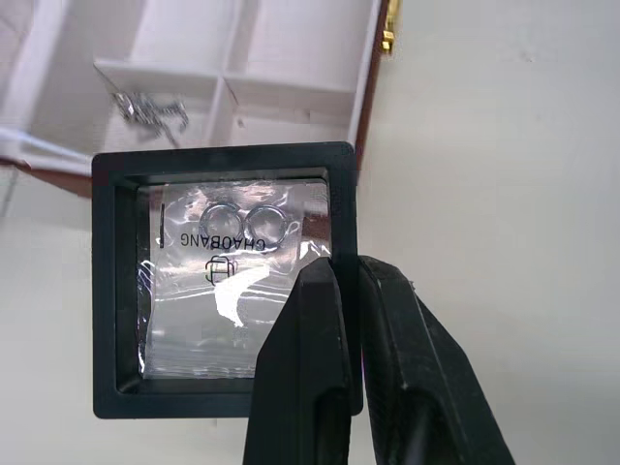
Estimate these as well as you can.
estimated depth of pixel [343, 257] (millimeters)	98
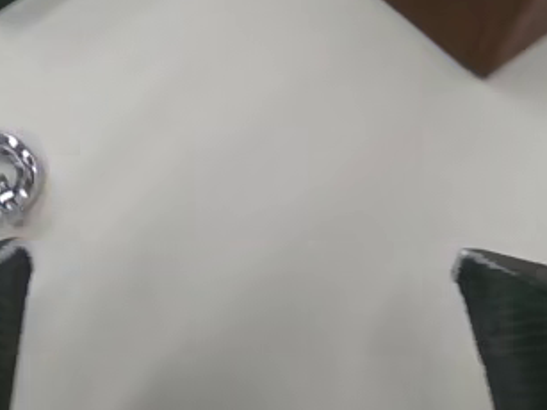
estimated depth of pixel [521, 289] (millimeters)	91
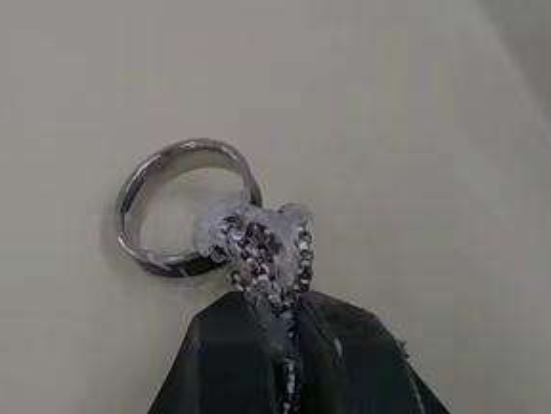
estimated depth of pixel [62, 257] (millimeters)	107
